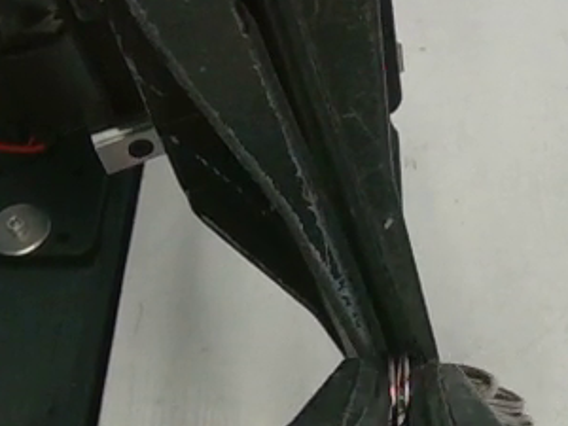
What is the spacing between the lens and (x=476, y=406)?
0.111 metres

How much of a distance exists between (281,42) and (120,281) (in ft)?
0.877

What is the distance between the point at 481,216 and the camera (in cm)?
40.5

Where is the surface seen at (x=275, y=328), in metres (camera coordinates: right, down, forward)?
(-0.003, 0.053, 0.379)

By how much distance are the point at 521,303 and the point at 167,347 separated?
0.164 m

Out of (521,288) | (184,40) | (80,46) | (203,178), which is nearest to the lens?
(184,40)

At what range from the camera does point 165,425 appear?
0.356 m

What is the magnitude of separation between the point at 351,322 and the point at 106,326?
0.255 m

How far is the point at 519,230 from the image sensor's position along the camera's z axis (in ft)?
1.306

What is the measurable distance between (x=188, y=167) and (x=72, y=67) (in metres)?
0.238

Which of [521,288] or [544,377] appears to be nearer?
[544,377]

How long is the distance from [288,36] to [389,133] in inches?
1.00

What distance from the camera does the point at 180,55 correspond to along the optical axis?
151 millimetres

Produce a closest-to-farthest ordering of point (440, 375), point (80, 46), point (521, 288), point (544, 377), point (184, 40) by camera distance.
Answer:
point (440, 375), point (184, 40), point (544, 377), point (521, 288), point (80, 46)

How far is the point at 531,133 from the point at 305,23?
310 millimetres

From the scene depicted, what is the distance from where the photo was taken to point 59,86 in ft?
1.376

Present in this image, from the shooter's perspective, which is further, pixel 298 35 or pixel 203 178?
pixel 203 178

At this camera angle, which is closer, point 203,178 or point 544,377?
point 203,178

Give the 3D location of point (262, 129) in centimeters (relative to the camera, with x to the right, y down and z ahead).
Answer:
(-0.3, -1.5, 15.3)

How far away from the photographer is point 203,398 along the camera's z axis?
1.185ft

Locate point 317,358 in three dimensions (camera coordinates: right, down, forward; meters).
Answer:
(0.015, 0.065, 0.367)

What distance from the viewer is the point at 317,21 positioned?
0.504 ft

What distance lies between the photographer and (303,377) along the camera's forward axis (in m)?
0.362
